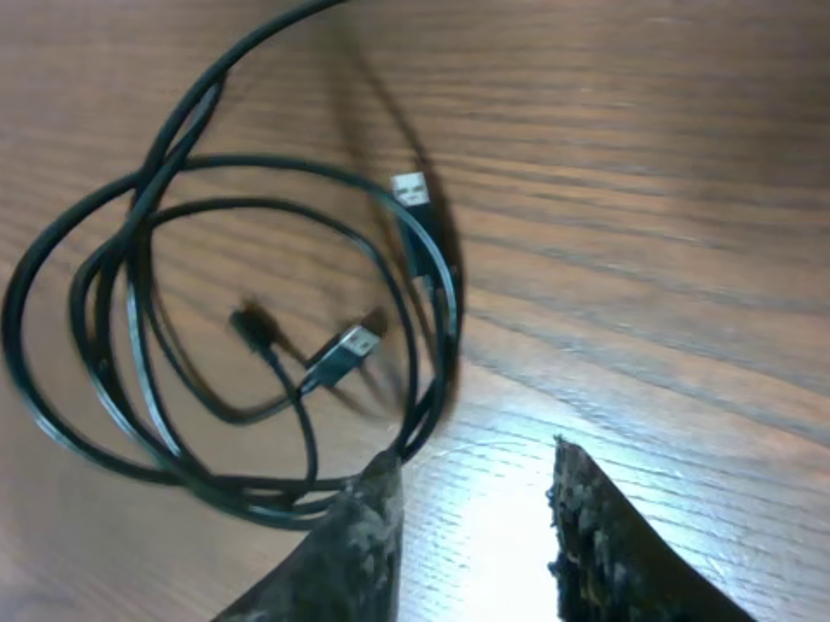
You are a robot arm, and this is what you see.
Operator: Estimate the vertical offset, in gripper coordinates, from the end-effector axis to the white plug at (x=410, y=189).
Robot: 2.2 cm up.
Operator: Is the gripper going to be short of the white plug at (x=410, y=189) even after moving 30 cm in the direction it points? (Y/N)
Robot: N.
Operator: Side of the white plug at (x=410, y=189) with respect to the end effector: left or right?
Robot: Left.
